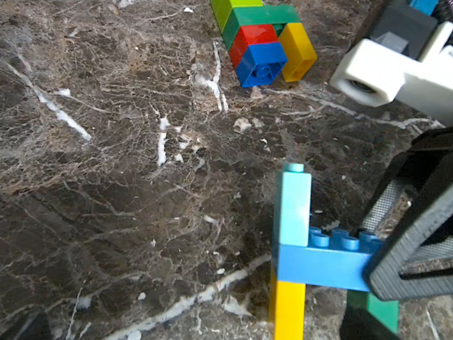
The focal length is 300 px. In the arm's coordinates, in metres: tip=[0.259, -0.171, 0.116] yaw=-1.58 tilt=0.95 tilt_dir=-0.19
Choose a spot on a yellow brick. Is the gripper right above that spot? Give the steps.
Yellow brick: at (287, 318)
Where the gripper would land: (151, 316)
Error right in the picture ≈ 0.072 m
Error up in the picture ≈ -0.001 m
Picture right, in the arm's axes = (cos(yaw), sin(yaw)) = (cos(-1.58), sin(-1.58)) = (-0.009, -1.000)
Picture up, in the arm's axes = (-sin(yaw), cos(yaw)) = (1.000, -0.009)
Move = error right × picture right + error up × picture up = 0.072 × (-0.009, -1.000) + (-0.001) × (1.000, -0.009) = (-0.002, -0.072) m
Target = tip + move = (0.259, -0.171) + (-0.002, -0.072) = (0.257, -0.243) m
Length of the move = √((-0.002)² + (-0.072)²) = 0.072 m
Lined up (within 0.02 m)? 0.072 ≥ 0.02, so no
